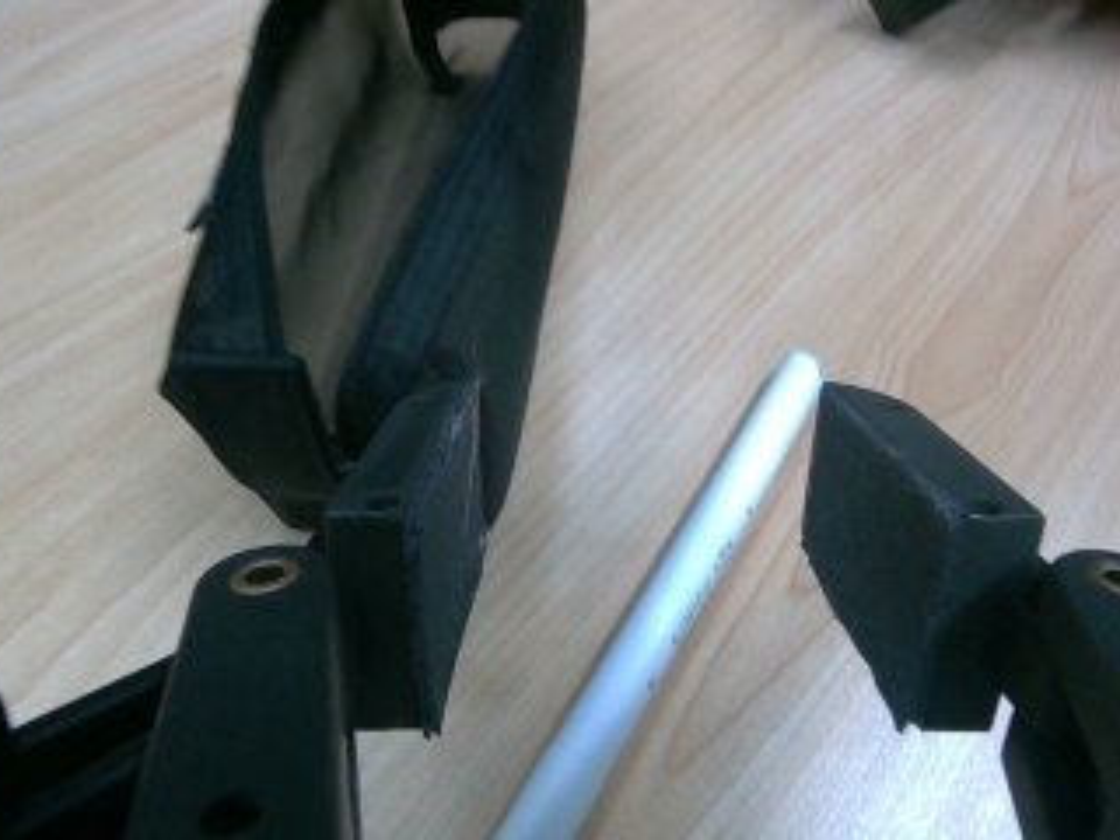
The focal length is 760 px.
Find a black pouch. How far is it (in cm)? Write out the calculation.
Location: (348, 383)
Edges: (185, 307), (531, 376)
Size in pixels = √((531 - 185)² + (376 - 307)²) = 353 px
Actual size ≈ 7.0 cm
Distance from the camera = focal length × actual size / size in pixels = 760 × 7.0 / 353 = 15.1 cm
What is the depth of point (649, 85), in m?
0.295
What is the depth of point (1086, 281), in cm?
23.7
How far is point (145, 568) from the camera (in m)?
0.181
